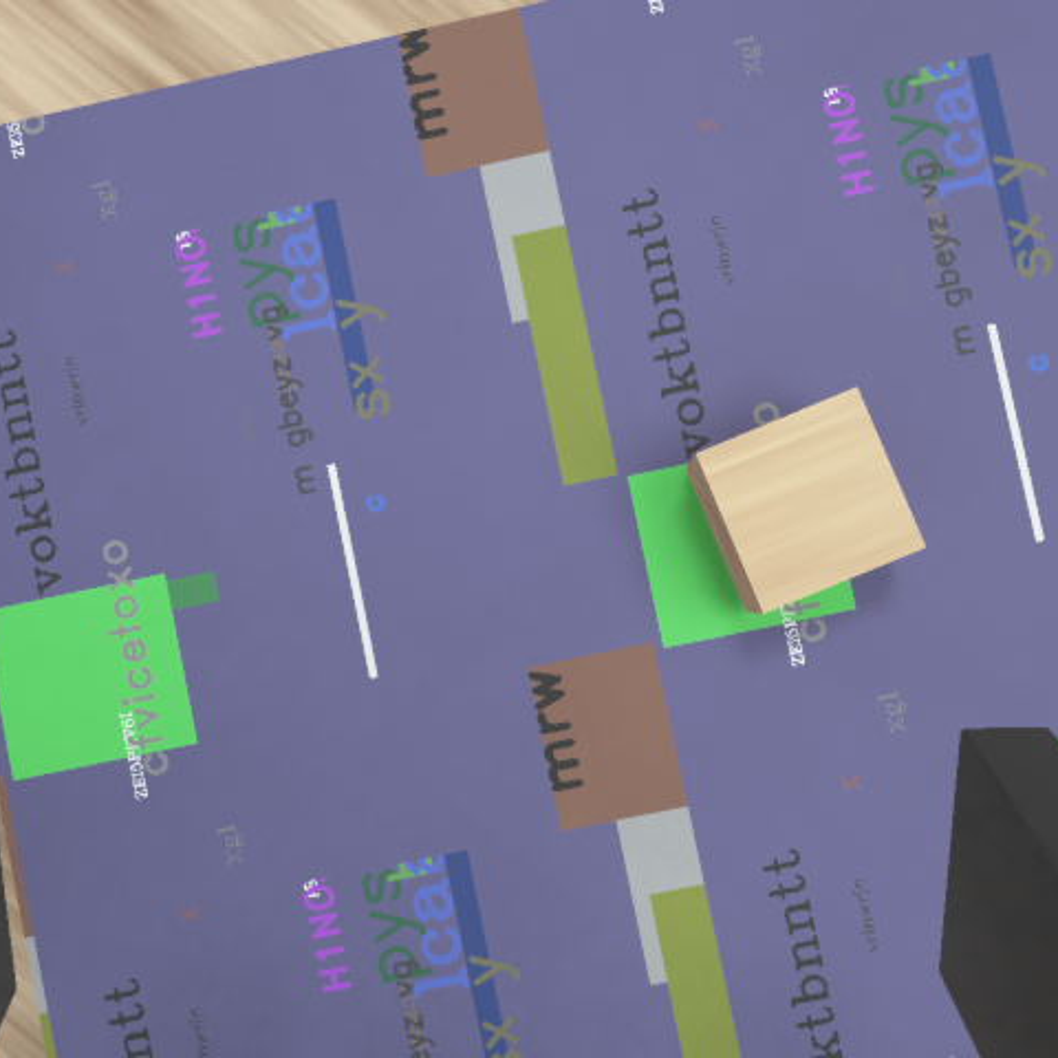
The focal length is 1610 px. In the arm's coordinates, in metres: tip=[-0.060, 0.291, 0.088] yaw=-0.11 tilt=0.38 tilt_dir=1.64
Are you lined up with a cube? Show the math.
Cube: at (803, 503)
Going straight down, the gripper lands at: (533, 734)
Offset right in the picture ≈ 0.038 m
Offset up in the picture ≈ 0.032 m
Picture right, in the arm's axes = (cos(yaw), sin(yaw)) = (cos(-0.11), sin(-0.11)) = (0.994, -0.110)
Picture up, in the arm's axes = (-sin(yaw), cos(yaw)) = (0.110, 0.994)
Move = offset right × picture right + offset up × picture up = 0.038 × (0.994, -0.110) + 0.032 × (0.110, 0.994) = (0.041, 0.028) m
Target = tip + move = (-0.060, 0.291) + (0.041, 0.028) = (-0.019, 0.319) m
Distance to move = √(0.041² + 0.028²) = 0.050 m
Lined up (within 0.02 m)? 0.050 ≥ 0.02, so no
